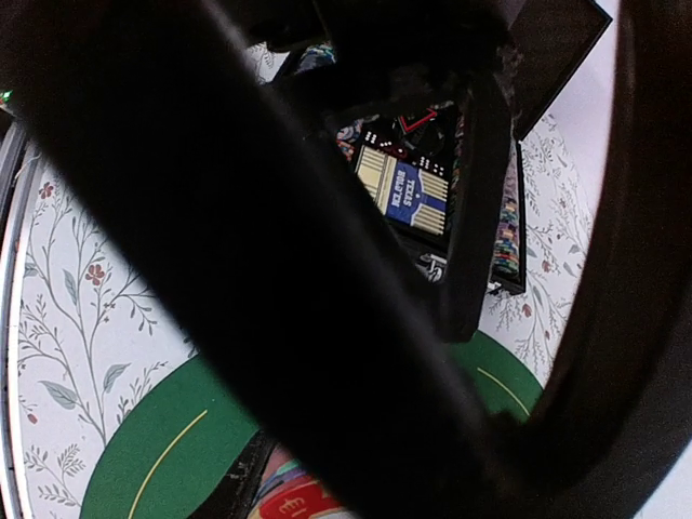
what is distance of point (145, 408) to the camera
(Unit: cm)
roughly 21.3cm
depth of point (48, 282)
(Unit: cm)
roughly 21.3cm
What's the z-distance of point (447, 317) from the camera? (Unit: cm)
roughly 8.4cm
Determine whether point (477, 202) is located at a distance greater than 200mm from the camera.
no
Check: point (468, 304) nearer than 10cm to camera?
yes
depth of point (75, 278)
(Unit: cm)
roughly 22.3cm
